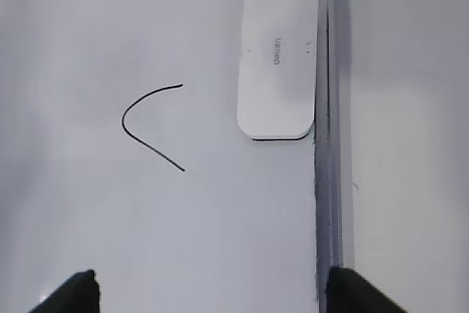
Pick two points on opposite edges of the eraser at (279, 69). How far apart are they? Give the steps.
True size ≈ 6.3 cm
Edge pixels: (239, 68), (315, 71)
Size in the image = √((315 - 239)² + (71 - 68)²) = 76 px
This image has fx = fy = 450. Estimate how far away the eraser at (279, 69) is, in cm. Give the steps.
Depth = focal length × true size / size in the image = 450 × 6.3 / 76 = 37.3 cm
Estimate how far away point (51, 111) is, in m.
0.440
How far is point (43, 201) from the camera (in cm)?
42.5
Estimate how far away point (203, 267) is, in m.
0.382
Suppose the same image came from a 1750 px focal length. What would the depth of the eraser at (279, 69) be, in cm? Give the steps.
Depth = focal length × true size / size in the image = 1750 × 6.3 / 76 = 145.1 cm
